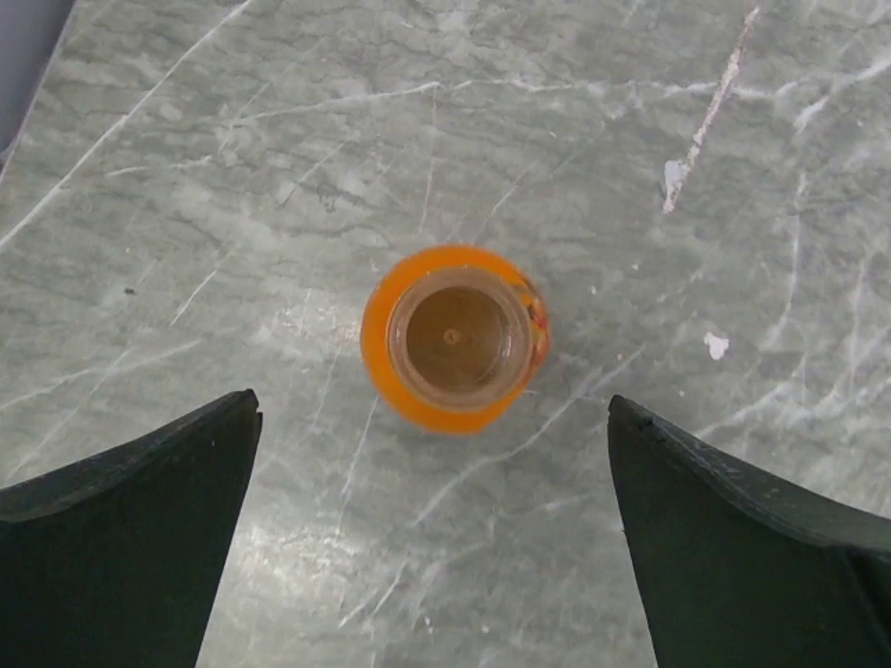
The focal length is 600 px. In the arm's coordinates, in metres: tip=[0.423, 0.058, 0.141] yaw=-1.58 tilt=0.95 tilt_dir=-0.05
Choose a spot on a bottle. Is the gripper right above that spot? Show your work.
Bottle: pixel (455, 341)
Going straight down, the gripper lands at: (430, 404)
Offset right in the picture ≈ 0.007 m
Offset up in the picture ≈ 0.018 m
Picture right, in the arm's axes = (cos(yaw), sin(yaw)) = (cos(-1.58), sin(-1.58)) = (-0.009, -1.000)
Picture up, in the arm's axes = (-sin(yaw), cos(yaw)) = (1.000, -0.009)
Move = offset right × picture right + offset up × picture up = 0.007 × (-0.009, -1.000) + 0.018 × (1.000, -0.009) = (0.018, -0.007) m
New position = tip + move = (0.423, 0.058) + (0.018, -0.007) = (0.441, 0.051) m
Length of the move = √(0.018² + (-0.007)²) = 0.019 m
Lined up (within 0.02 m)? 0.019 < 0.02, so yes
